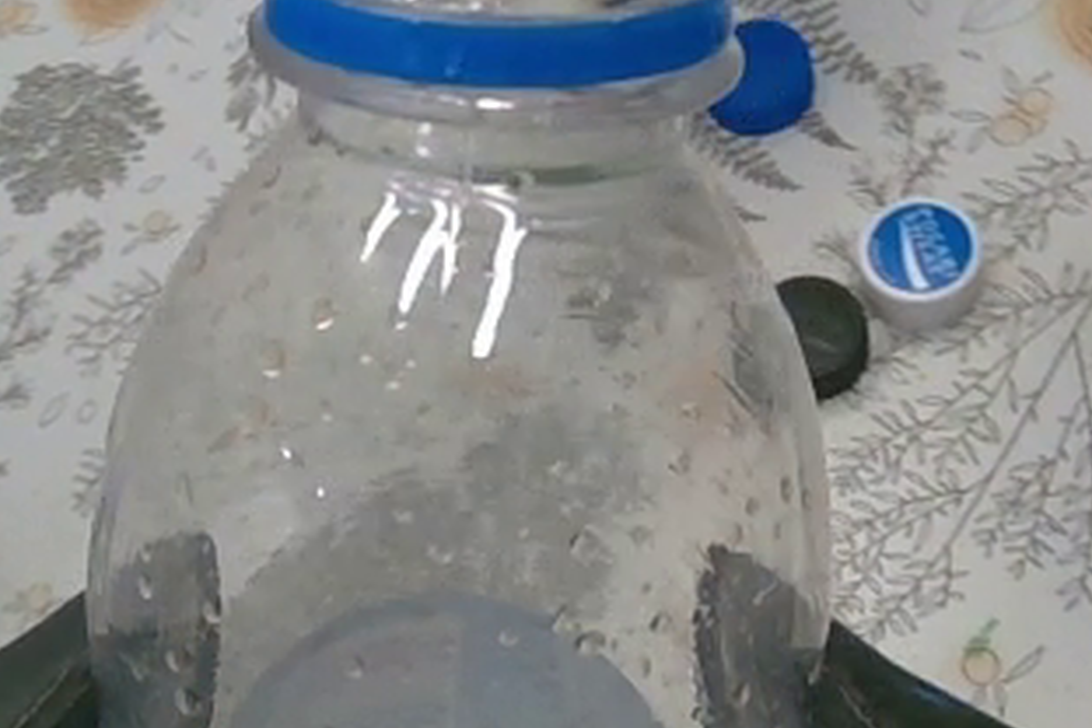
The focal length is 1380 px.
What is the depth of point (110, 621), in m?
0.102
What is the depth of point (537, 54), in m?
0.080
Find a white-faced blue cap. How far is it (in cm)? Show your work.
Pixel: (915, 250)
Opposite edges: (920, 201), (920, 330)
Size in the image = 330 - 201 = 129 px
Actual size ≈ 3.2 cm
Distance from the camera = focal length × actual size / size in the image = 1380 × 3.2 / 129 = 34.2 cm
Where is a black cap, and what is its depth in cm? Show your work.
Pixel: (824, 309)
Opposite edges: (812, 277), (852, 385)
Size in the image = √((852 - 812)² + (385 - 277)²) = 115 px
Actual size ≈ 2.9 cm
Distance from the camera = focal length × actual size / size in the image = 1380 × 2.9 / 115 = 34.8 cm
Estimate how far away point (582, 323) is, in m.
0.087
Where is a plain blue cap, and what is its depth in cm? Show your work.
Pixel: (775, 85)
Opposite edges: (752, 136), (787, 26)
Size in the image = √((787 - 752)² + (136 - 26)²) = 115 px
Actual size ≈ 3.1 cm
Distance from the camera = focal length × actual size / size in the image = 1380 × 3.1 / 115 = 37.2 cm
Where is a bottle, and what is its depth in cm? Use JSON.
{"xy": [456, 554], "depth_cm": 8.7}
